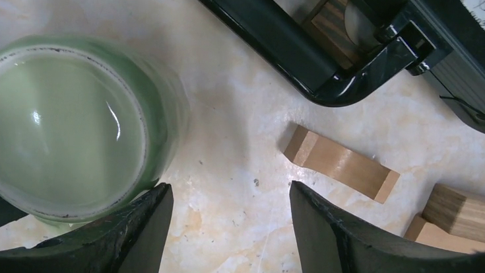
### For 'the gripper does not have the teal mug on its ___ side' to be inaccurate in the camera view, which word goes in the blank, left or right?
Left

### Putting the teal mug and the small wooden block at <313, 152> in a lunchbox without changing their sideways order in the image, on which side does the small wooden block at <313, 152> end up: left or right?
Right

### If someone wrongly assumed the teal mug and the small wooden block at <313, 152> were equally far from the camera, would they underestimate or overestimate how big the teal mug is compared with the small wooden block at <313, 152>?
Overestimate

### Shifting the gripper to the camera's left: is that moving closer to the small wooden block at <313, 152>?
No

